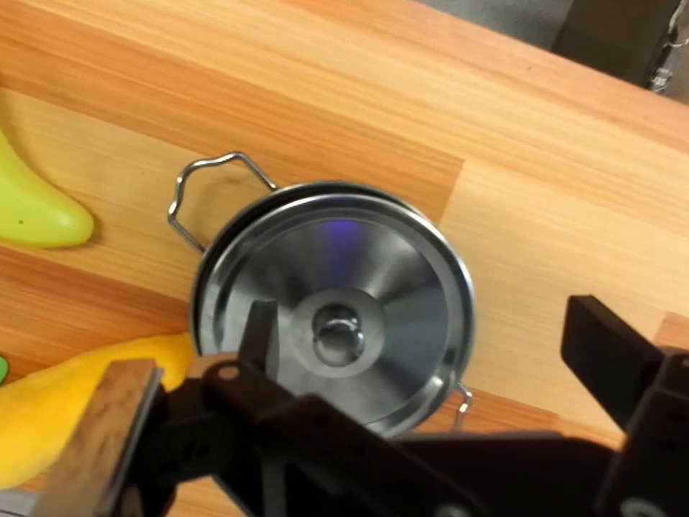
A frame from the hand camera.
- How far does the camera sit from the lid at pixel x=354, y=295? Answer in cm.
- 19.5 centimetres
- How far does the camera sit from the spot at x=356, y=398? Answer in cm.
- 20.7 centimetres
- How far does the camera sit from the spot at x=190, y=26? Answer in cm.
- 19.1 centimetres
- How far does the camera sit from the spot at x=128, y=191? Answer in cm.
- 20.5 centimetres
- How far does the camera sit from the spot at x=533, y=100? Answer in cm.
- 20.5 centimetres
- How far does the camera sit from the spot at x=377, y=123? Answer in cm.
- 20.4 centimetres
- Give me the range from the camera to the spot at x=158, y=45. Answer in cm.
- 19.2 centimetres
- Would the spot at x=308, y=258 be more than 40 centimetres from the camera in this shot?
- No
